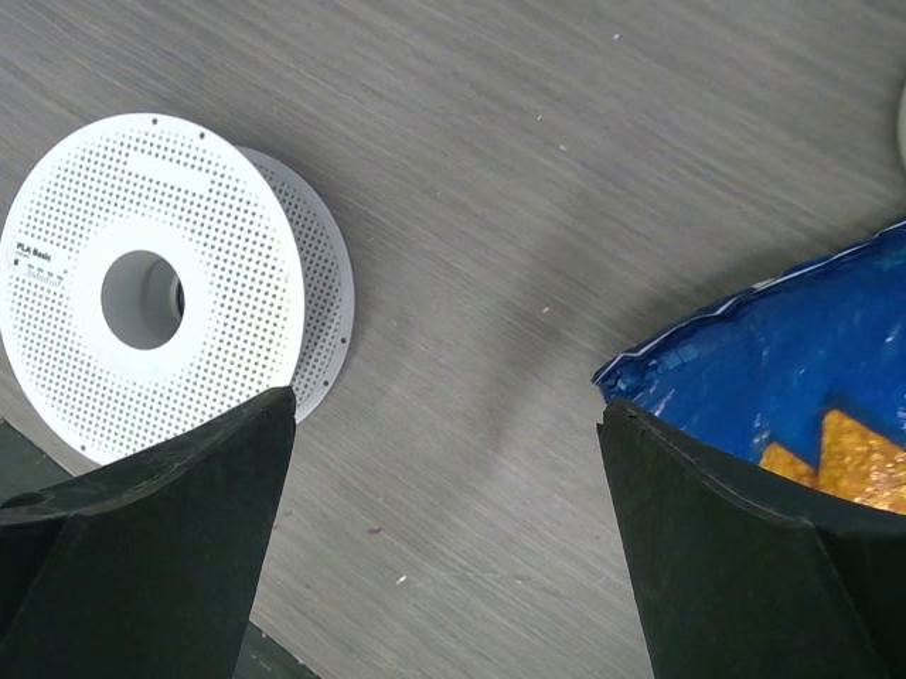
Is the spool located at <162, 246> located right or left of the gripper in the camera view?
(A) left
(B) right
A
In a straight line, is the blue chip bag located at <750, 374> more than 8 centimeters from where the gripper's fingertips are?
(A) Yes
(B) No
A
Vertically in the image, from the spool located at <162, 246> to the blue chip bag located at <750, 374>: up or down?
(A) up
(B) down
B
